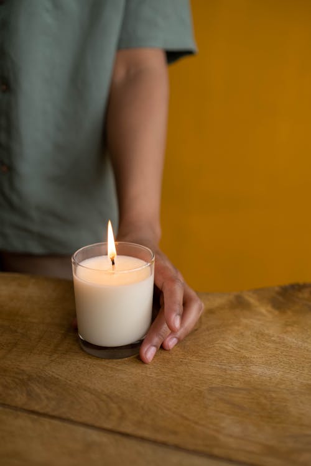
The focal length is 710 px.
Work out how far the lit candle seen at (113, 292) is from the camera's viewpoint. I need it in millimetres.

664

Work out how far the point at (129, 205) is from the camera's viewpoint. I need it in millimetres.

926

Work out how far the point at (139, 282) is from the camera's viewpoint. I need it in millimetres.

671

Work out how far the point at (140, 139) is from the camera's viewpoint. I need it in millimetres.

983

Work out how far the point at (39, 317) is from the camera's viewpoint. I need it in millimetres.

750

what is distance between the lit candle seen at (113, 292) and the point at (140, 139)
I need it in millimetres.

368

